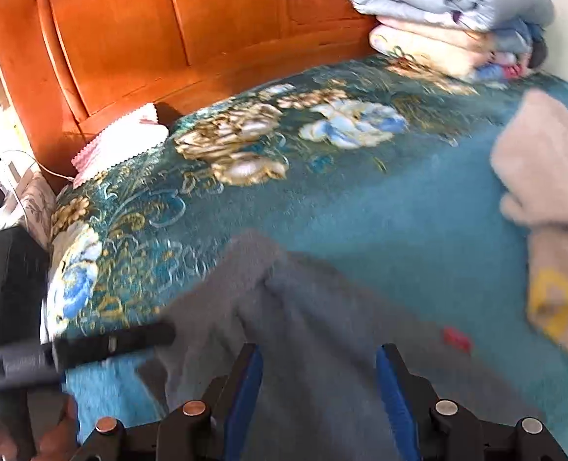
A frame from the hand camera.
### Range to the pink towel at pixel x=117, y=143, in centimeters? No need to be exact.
55 cm.

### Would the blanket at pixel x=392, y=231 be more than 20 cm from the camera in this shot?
Yes.

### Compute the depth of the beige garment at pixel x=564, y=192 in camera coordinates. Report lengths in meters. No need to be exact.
0.22 m.

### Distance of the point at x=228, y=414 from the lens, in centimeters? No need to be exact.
7 cm.

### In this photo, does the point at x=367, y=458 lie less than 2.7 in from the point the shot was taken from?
No.

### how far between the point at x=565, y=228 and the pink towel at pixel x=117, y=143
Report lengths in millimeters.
751 mm.

